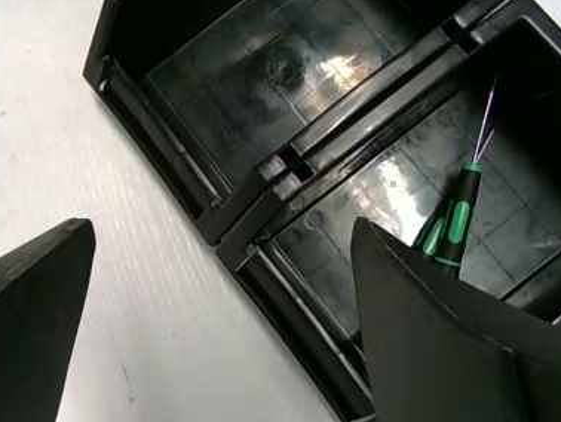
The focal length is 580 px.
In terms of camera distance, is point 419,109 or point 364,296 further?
point 419,109

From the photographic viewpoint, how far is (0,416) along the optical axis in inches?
3.80

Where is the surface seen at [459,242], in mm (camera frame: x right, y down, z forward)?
(87, 15, 289)

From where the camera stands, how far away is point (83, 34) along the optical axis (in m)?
0.343

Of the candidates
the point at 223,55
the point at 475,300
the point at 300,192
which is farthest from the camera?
the point at 223,55

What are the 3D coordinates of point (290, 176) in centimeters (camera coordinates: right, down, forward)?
(0.4, -1.5, 24.6)

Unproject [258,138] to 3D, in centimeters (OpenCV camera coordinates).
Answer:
(-1.2, -4.1, 32.7)

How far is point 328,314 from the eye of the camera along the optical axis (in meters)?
0.309

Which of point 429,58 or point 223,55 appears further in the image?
point 223,55

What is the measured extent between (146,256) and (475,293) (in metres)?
0.251

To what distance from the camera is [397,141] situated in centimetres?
32.1

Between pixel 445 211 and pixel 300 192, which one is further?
pixel 445 211

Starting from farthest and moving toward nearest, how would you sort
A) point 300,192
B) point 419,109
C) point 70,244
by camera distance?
1. point 419,109
2. point 300,192
3. point 70,244

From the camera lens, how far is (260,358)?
12.44 inches

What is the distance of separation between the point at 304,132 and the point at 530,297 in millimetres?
152

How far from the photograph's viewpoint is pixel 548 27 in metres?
0.246

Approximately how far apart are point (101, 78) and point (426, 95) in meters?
0.165

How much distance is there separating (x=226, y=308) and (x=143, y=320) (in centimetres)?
4.7

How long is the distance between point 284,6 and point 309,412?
0.740ft

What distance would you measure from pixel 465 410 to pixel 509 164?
0.264m

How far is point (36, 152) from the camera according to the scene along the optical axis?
1.104 feet

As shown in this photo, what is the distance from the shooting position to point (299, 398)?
1.026 feet

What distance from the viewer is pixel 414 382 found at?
0.101 metres
